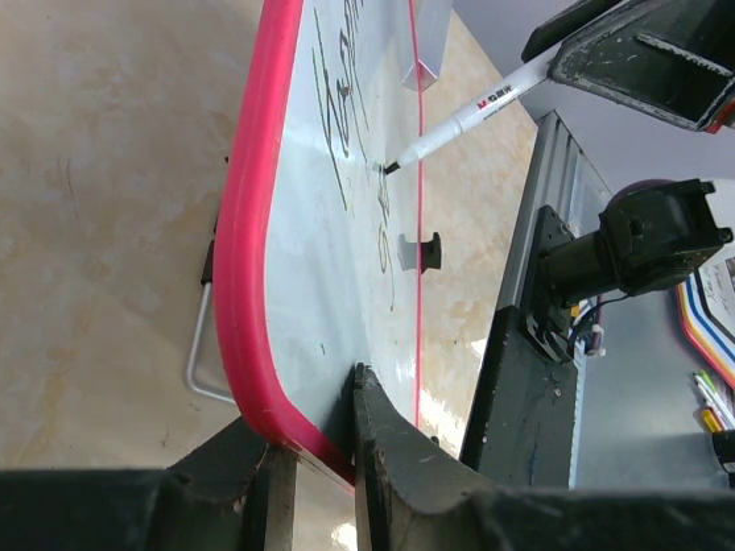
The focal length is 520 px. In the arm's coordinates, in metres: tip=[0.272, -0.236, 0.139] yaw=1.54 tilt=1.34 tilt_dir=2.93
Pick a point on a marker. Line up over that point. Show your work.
Marker: pixel (471, 115)
Going straight down, the gripper lands at: (322, 383)
Gap right in the image ≈ 0.060 m
Gap up in the image ≈ 0.120 m
Image right, in the arm's axes = (cos(yaw), sin(yaw)) = (cos(1.54), sin(1.54)) = (0.031, 1.000)
Image up, in the arm's axes = (-sin(yaw), cos(yaw)) = (-1.000, 0.031)
Move = gap right · image right + gap up · image up = 0.060 · (0.031, 1.000) + 0.120 · (-1.000, 0.031) = (-0.118, 0.064) m
Target = tip + move = (0.272, -0.236) + (-0.118, 0.064) = (0.154, -0.172) m
Length of the move = √((-0.118)² + 0.064²) = 0.134 m
Lined up before the move (within 0.02 m)? 0.134 ≥ 0.02, so no
